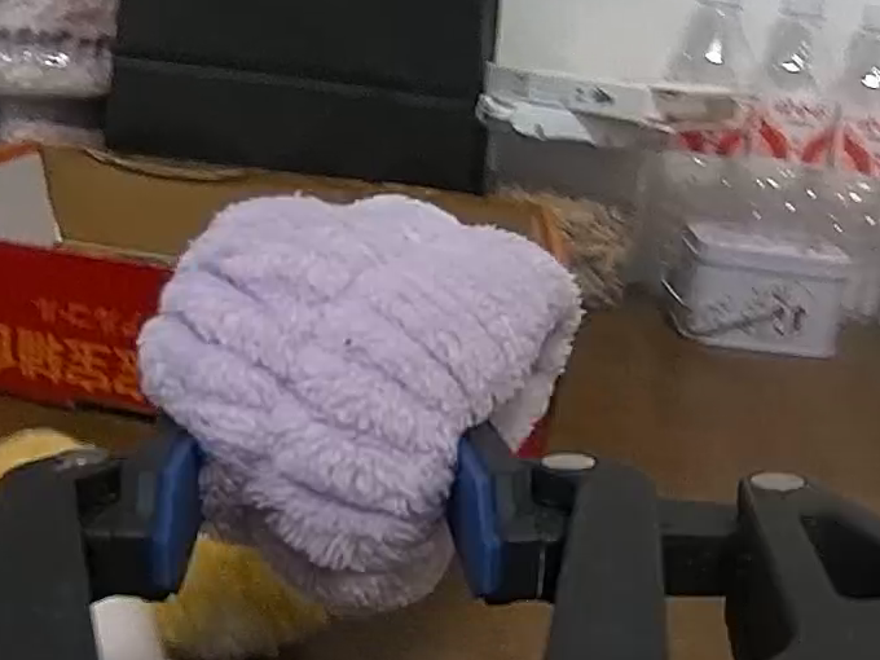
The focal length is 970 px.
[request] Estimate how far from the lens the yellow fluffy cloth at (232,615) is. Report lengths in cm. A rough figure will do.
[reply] 23
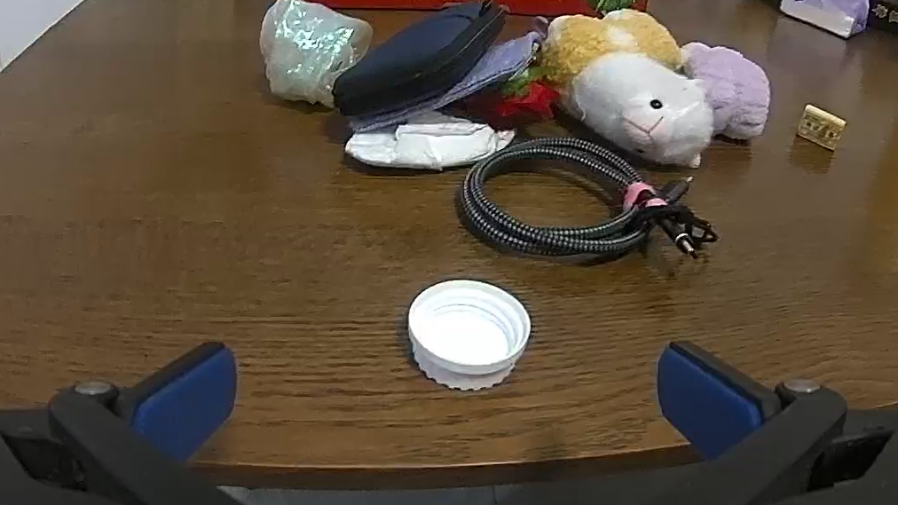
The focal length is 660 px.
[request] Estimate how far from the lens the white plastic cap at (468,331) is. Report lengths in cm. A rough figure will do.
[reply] 22
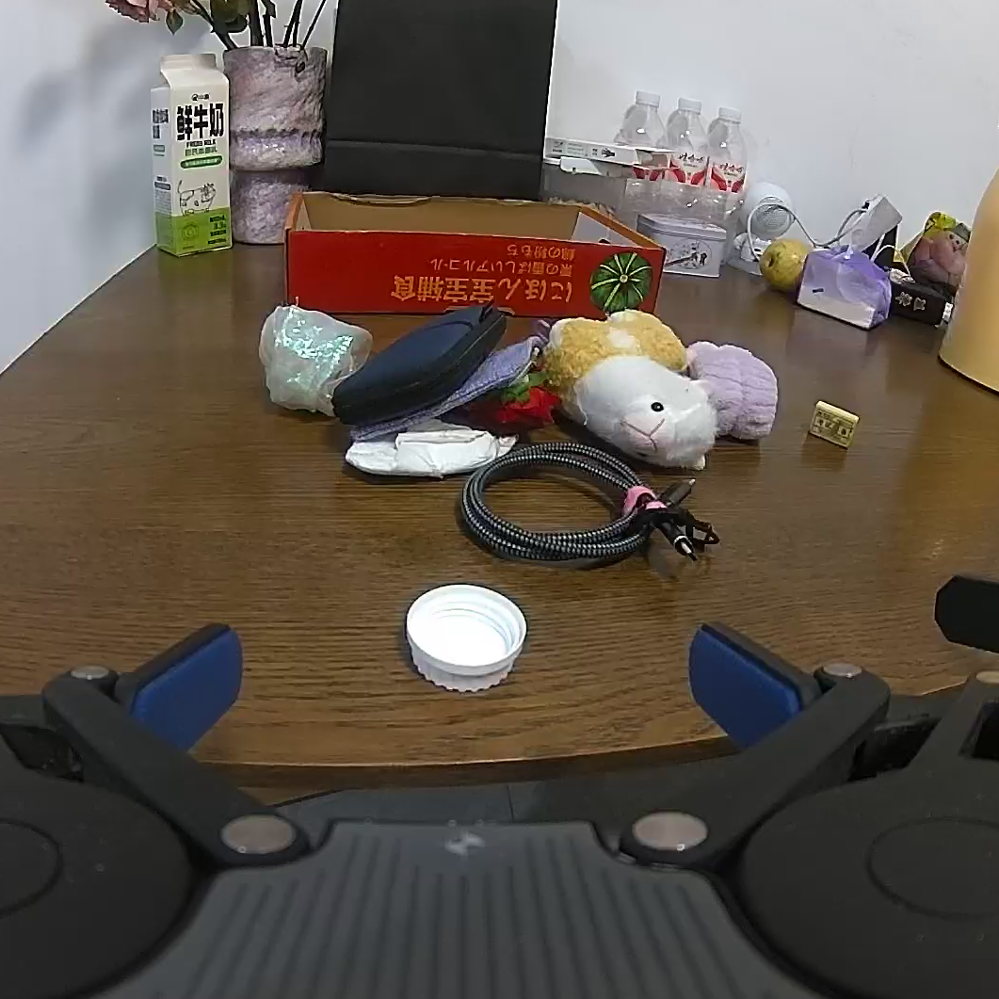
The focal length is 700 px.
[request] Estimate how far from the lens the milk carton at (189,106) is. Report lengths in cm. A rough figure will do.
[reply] 67
